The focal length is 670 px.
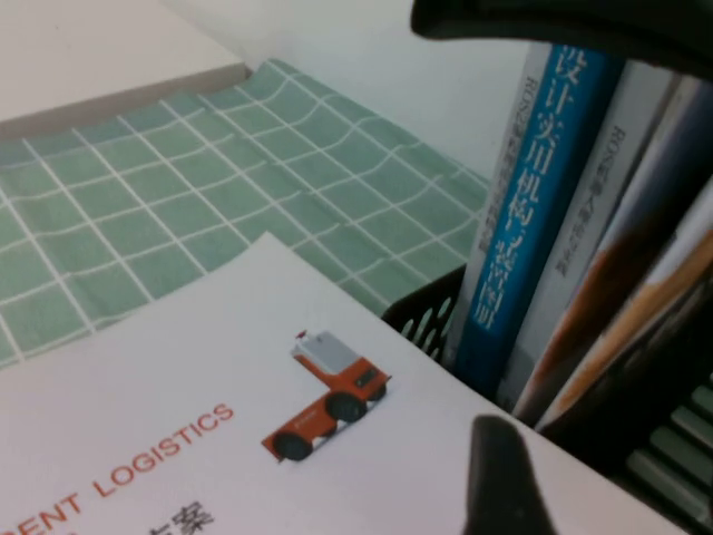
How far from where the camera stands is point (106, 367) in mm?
344

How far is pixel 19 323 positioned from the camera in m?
0.389

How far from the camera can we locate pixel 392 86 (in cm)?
57.7

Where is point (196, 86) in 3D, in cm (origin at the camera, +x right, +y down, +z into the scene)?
(-14.5, -18.2, 64.9)

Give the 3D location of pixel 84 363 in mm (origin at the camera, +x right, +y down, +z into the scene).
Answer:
(-135, 45, 346)

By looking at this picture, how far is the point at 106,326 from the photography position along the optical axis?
0.396 meters

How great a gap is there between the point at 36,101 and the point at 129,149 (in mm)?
101

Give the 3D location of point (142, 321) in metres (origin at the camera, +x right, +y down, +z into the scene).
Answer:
(-0.113, 0.025, 0.371)

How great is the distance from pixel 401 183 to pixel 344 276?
0.125m

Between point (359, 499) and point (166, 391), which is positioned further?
point (166, 391)

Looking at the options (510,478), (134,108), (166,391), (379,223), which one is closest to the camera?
(510,478)

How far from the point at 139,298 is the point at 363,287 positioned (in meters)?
0.142

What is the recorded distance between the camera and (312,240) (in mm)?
476

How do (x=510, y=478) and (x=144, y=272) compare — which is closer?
(x=510, y=478)

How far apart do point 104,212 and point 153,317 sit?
14.1cm

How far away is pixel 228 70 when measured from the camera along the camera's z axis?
667mm

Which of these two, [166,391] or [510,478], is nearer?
[510,478]

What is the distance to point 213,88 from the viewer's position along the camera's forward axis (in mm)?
662

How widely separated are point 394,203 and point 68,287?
0.241 m

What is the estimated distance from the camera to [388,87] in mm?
582

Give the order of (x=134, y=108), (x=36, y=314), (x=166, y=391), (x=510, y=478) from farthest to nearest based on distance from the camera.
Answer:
(x=134, y=108) > (x=36, y=314) > (x=166, y=391) > (x=510, y=478)

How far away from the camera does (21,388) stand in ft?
1.089

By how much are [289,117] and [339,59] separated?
0.226ft
